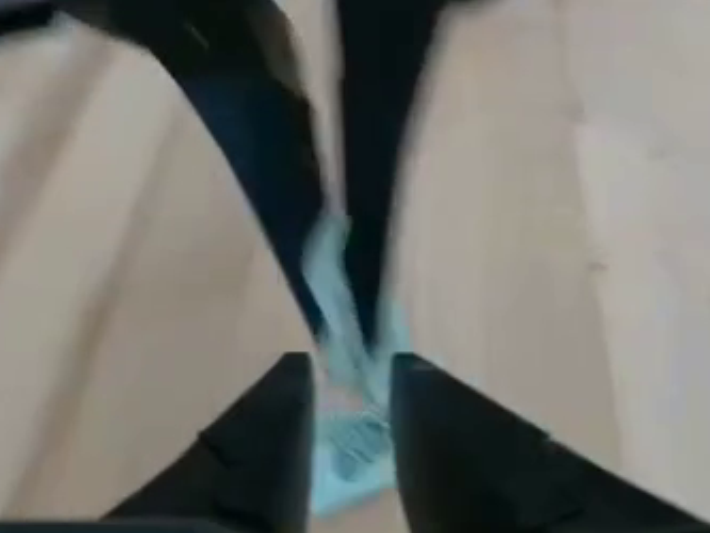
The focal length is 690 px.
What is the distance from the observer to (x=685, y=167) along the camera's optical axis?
346 millimetres

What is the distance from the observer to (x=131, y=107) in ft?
1.044

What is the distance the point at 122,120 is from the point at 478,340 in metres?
0.187

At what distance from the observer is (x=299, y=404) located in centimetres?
8.5

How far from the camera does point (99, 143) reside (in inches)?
11.81

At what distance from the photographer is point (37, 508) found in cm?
20.0

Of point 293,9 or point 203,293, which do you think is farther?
point 293,9

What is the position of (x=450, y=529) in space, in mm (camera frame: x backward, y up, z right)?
(-80, -30, 11)

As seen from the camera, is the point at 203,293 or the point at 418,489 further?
the point at 203,293

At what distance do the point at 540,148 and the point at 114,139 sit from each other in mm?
200

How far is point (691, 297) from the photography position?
0.293 metres

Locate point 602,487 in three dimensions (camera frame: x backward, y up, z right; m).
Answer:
(-0.067, -0.021, 0.023)

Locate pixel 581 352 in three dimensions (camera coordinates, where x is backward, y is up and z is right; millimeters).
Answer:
(-268, -32, 83)

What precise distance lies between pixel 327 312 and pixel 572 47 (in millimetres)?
326

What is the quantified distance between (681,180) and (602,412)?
0.141 meters

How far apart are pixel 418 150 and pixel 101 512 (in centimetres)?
20.7

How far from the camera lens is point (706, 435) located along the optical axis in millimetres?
253

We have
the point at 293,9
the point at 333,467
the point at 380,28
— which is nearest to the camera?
the point at 380,28

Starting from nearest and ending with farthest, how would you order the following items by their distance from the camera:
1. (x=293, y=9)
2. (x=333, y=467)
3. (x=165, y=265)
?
(x=333, y=467) < (x=165, y=265) < (x=293, y=9)

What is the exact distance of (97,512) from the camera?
0.202 metres

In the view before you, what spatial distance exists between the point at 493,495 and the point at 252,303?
198mm

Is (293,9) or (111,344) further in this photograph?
(293,9)

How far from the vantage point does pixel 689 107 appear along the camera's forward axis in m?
0.377
